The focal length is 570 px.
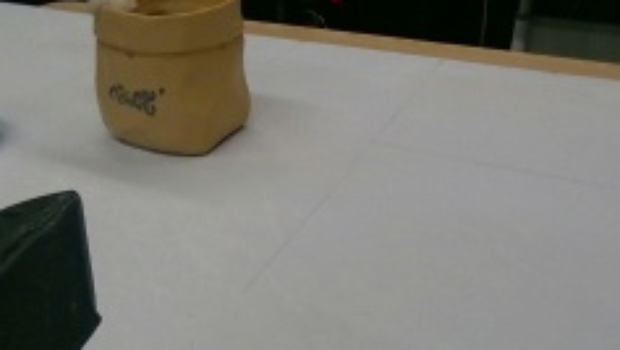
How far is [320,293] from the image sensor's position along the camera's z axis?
213 millimetres

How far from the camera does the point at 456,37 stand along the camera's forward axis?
5.776 feet

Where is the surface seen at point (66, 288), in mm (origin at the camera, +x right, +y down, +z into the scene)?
(-35, 17, 82)

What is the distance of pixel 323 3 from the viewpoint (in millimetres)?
2063

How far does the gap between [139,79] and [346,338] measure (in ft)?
0.568

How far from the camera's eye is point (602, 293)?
20.8 cm

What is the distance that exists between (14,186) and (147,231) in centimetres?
8.9

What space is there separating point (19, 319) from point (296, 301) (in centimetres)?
14.5

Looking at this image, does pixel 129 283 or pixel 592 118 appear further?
pixel 592 118

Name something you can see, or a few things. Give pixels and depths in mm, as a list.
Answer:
- small tan pouch (168, 66): 285 mm

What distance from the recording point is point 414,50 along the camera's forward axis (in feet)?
1.580

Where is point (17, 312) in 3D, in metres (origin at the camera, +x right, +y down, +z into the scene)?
(-0.037, 0.017, 0.071)

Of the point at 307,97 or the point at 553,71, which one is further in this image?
the point at 553,71

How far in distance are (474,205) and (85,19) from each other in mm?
446

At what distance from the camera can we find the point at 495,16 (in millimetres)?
1653

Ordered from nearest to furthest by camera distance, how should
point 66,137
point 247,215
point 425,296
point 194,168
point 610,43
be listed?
point 425,296 < point 247,215 < point 194,168 < point 66,137 < point 610,43

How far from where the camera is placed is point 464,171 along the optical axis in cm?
29.0

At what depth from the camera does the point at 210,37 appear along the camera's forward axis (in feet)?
0.939
